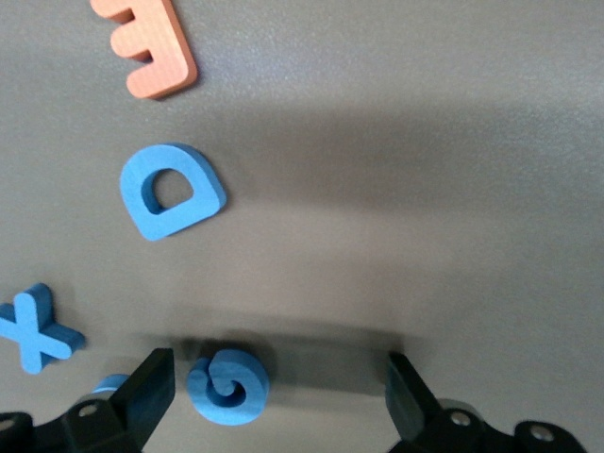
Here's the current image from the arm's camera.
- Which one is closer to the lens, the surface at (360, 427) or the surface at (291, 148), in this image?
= surface at (291, 148)
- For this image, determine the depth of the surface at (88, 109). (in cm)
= 12.1
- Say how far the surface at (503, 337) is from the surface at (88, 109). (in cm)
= 16.7
